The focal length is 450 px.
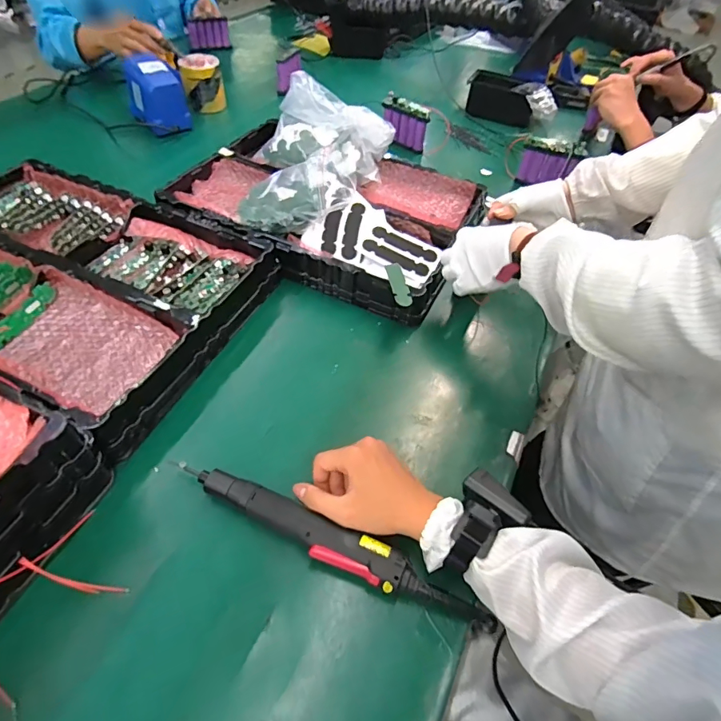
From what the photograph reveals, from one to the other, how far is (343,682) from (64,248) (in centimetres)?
63.2

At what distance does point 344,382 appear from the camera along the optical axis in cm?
59.1

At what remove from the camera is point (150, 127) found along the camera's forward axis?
3.024ft

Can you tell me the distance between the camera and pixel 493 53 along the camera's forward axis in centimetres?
142.8

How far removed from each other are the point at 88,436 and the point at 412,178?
2.225 ft

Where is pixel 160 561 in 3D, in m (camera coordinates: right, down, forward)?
(-0.191, 0.192, 0.433)

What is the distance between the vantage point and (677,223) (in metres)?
0.42

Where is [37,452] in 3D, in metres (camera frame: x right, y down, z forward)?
(-0.273, 0.078, 0.382)

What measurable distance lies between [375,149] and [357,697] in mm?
782

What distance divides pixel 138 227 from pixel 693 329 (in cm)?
67.4

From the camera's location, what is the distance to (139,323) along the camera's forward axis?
57.4 cm

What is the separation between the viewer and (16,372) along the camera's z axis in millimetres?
515

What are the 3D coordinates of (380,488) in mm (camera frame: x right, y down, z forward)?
(20, 123, 434)

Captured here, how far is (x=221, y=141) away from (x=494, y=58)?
98.1 cm

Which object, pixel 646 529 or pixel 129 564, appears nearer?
pixel 129 564

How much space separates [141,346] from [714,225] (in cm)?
57.6

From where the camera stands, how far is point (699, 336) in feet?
1.12

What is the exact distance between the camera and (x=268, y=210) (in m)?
0.68

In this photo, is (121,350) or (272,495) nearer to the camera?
(272,495)

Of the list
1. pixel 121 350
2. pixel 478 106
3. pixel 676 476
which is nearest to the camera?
pixel 676 476

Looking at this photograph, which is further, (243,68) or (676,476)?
(243,68)

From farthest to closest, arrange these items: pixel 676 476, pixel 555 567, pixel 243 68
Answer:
pixel 243 68 → pixel 676 476 → pixel 555 567

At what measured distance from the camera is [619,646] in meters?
0.33
